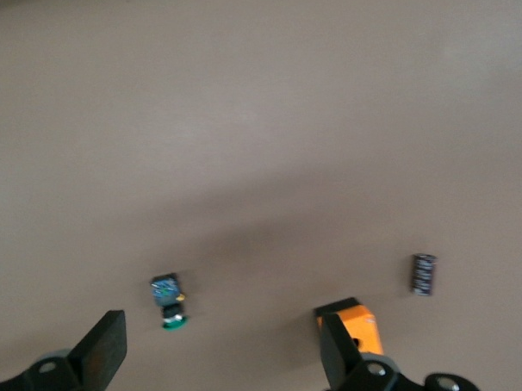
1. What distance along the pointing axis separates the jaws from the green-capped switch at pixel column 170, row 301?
The forward offset of the green-capped switch at pixel column 170, row 301 from the gripper's fingertips along the gripper's pointing direction is 12.4 in.
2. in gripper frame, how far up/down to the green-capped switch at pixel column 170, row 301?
The gripper's vertical error to the green-capped switch at pixel column 170, row 301, expressed in its own frame, is 5.0 in down.
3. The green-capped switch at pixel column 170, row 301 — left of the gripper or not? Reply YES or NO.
YES
